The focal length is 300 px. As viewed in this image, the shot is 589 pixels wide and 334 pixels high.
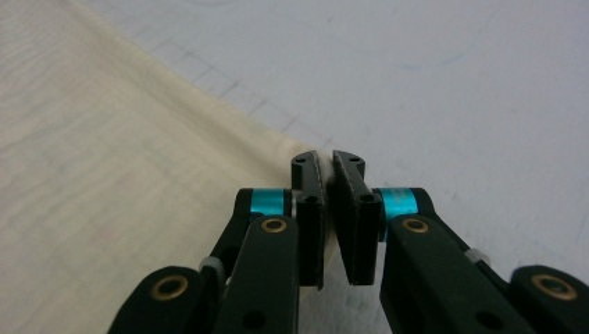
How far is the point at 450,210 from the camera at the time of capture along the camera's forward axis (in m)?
0.115

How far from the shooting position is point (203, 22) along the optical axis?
184 mm

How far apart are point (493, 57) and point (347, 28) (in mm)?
79

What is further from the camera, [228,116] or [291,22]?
[291,22]

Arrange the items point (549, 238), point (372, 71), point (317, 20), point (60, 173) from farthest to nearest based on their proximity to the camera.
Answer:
point (317, 20) > point (372, 71) > point (60, 173) > point (549, 238)

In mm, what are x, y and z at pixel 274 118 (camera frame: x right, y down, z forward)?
(-9, -22, 142)

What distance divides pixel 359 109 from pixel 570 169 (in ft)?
0.291

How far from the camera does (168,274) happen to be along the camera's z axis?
0.188 feet

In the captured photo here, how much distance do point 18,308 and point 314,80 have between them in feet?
0.488

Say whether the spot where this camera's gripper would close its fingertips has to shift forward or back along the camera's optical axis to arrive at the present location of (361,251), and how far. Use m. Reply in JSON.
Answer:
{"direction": "back", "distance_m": 0.035}

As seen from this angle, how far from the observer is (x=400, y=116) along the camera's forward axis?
5.49 inches

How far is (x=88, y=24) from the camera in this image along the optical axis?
0.619ft

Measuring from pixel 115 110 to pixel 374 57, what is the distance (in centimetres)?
13.5

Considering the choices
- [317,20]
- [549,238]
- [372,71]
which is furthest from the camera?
[317,20]

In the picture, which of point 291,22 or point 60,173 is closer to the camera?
point 60,173

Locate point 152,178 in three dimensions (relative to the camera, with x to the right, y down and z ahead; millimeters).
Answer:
(-60, 5, 128)

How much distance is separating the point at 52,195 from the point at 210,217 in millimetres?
70

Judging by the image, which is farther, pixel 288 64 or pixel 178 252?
pixel 288 64

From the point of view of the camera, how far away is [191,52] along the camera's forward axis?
170 millimetres

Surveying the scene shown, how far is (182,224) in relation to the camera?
4.58 inches

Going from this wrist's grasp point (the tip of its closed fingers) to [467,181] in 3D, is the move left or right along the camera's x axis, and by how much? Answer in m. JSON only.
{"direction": "right", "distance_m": 0.061}

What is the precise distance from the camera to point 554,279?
54 mm

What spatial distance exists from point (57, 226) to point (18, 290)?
24mm

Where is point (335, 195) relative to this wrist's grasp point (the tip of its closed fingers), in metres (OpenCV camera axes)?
(0.004, 0.002, -0.018)

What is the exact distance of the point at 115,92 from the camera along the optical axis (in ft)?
0.511

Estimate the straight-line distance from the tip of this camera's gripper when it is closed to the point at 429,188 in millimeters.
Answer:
46

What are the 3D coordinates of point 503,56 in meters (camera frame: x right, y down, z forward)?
(0.110, -0.058, 0.158)
